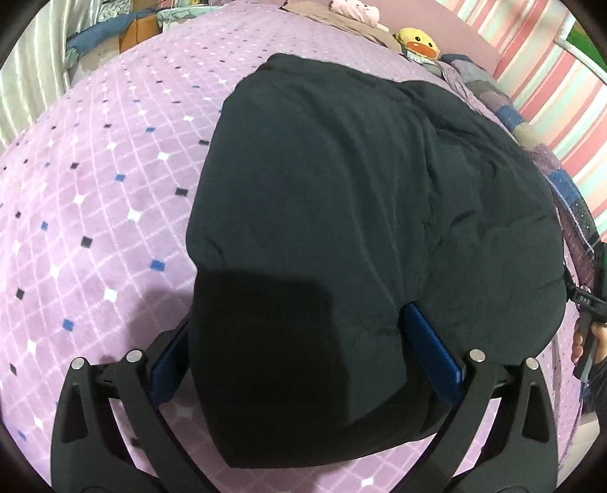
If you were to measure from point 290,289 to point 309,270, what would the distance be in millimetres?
11

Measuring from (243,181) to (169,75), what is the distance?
244mm

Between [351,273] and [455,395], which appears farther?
[351,273]

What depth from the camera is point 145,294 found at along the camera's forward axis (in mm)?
94

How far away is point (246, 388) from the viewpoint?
7.0cm

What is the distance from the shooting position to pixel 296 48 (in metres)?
0.366

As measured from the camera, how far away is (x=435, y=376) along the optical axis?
0.068 m

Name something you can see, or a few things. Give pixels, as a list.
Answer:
- purple checked bed [95,197]
- duck toy [417,40]
- folded black jacket [360,212]

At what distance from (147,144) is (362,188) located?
15.6 cm

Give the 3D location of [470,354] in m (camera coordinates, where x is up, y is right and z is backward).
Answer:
(-0.040, 0.060, -0.061)

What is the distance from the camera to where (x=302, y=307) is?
0.291 feet

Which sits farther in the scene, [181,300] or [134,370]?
[181,300]

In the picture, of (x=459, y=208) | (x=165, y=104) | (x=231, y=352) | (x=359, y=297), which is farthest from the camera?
(x=165, y=104)

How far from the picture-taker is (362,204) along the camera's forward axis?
0.351 feet

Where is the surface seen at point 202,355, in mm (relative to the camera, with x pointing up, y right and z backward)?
(-42, -37, -74)

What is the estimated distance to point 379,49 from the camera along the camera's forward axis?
2.348ft

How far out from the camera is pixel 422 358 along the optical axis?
8.2 centimetres

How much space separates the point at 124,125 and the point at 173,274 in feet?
0.494
